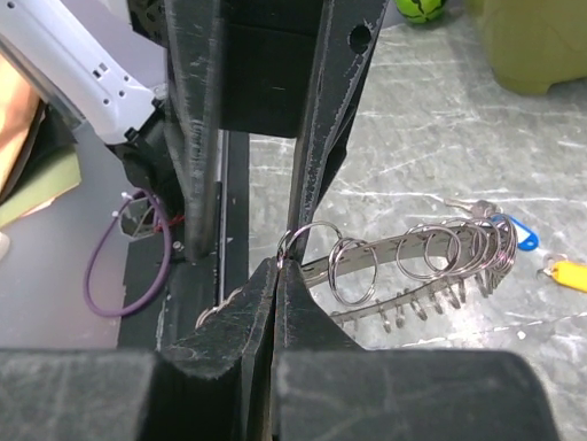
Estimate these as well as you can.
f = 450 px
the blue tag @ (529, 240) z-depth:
43 centimetres.
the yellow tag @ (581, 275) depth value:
40 centimetres.
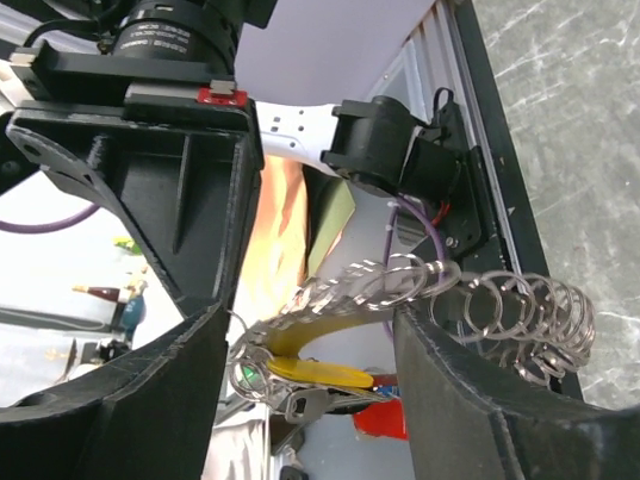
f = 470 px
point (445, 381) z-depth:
8 centimetres.
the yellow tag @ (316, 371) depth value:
18 centimetres.
